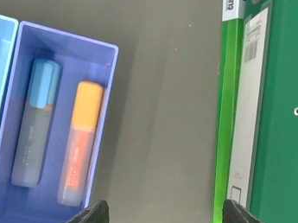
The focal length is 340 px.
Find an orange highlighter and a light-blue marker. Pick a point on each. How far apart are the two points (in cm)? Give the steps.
Orange highlighter: pixel (78, 142), depth ≈ 31.9 cm
Light-blue marker: pixel (35, 133), depth ≈ 31.9 cm
Gap in the image plane ≈ 4.2 cm
Depth gap = 31.9 - 31.9 = 0.0 cm
Total distance = √(gap in the image plane² + depth gap²) = √(4.2² + 0.0²) = 4.2 cm
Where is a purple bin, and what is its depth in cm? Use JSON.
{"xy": [9, 215], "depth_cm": 32.4}
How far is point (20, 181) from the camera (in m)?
0.318
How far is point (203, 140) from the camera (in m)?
0.356
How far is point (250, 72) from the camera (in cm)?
30.7
